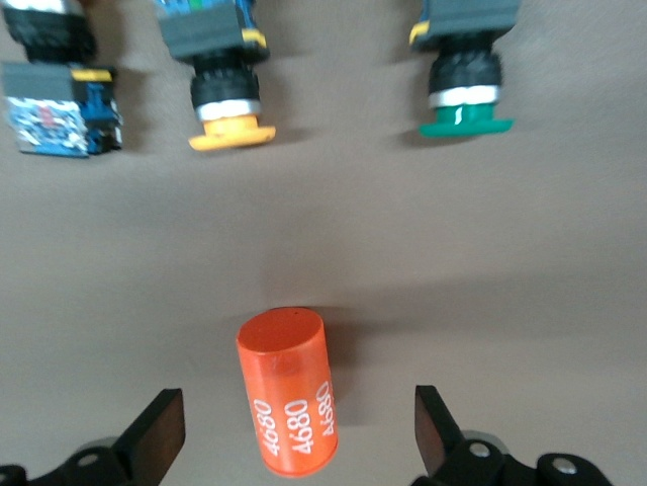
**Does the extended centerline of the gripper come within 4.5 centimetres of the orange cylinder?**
Yes

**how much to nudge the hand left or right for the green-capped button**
Right 6 centimetres

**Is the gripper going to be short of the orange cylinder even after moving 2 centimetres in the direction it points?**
Yes

